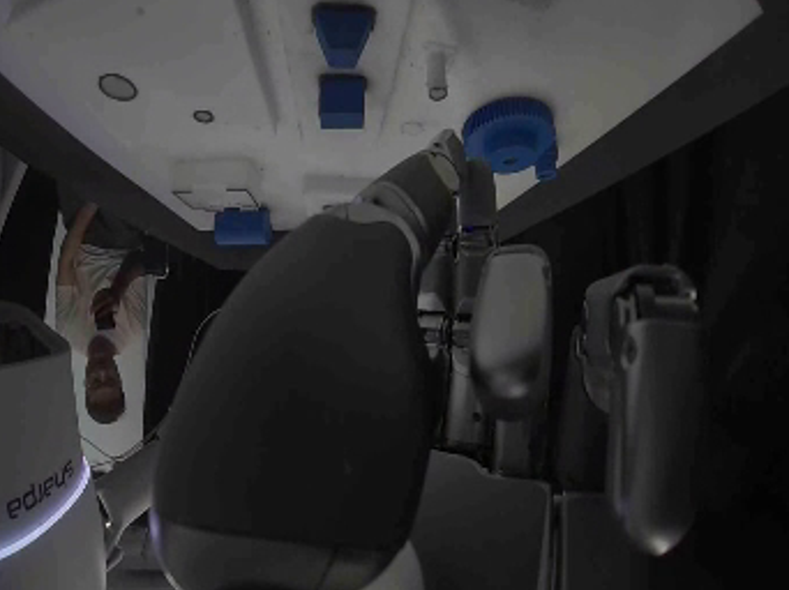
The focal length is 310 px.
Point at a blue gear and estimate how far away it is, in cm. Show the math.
Position in the image: (508, 134)
Opposite edges: (511, 97), (511, 171)
Span in the image = 171 - 97 = 74 px
Physical span: about 4.3 cm
Distance = focal length * physical span / span in the image = 310 * 4.3 / 74 = 18.0 cm
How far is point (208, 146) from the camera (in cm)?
19.7
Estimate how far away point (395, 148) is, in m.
0.220
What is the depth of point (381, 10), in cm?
10.5
